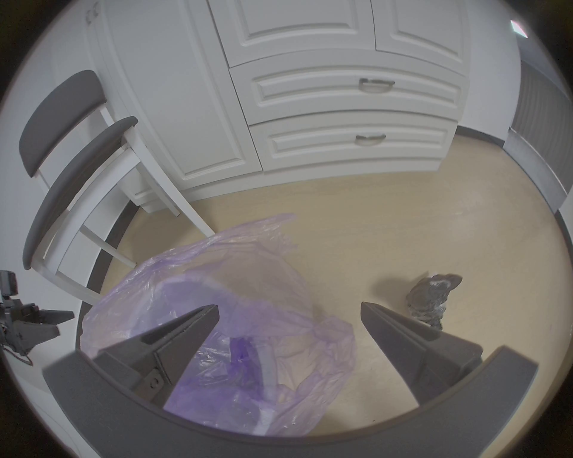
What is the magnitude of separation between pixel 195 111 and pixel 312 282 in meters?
0.613

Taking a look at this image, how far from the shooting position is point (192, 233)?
1.879ft

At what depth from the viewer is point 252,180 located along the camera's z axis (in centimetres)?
61.9

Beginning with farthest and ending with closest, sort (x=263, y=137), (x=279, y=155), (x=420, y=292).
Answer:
(x=279, y=155) > (x=263, y=137) > (x=420, y=292)

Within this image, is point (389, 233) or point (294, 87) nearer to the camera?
point (294, 87)

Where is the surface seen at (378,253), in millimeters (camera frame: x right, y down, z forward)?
(252, 66, 385)

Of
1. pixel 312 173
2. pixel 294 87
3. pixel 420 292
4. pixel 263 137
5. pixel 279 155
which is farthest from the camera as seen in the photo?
pixel 312 173

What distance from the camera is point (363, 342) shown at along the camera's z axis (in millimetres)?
267

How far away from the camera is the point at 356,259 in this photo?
0.389 metres

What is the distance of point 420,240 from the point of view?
371 mm

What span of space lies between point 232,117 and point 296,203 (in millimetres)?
360

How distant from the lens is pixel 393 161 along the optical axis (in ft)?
1.681

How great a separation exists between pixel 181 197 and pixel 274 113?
352mm

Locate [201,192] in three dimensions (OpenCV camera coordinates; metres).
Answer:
(-0.400, -0.173, 0.658)

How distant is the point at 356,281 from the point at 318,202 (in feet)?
0.967

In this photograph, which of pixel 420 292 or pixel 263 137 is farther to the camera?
pixel 263 137

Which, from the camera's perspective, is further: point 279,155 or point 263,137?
point 279,155

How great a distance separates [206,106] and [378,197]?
0.645 metres

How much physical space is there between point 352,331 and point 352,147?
0.554 meters

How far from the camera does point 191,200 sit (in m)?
0.698

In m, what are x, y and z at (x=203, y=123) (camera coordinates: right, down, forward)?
(-0.268, -0.342, 0.401)

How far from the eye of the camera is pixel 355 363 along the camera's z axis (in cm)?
24.3

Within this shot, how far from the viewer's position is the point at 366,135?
43.7 centimetres
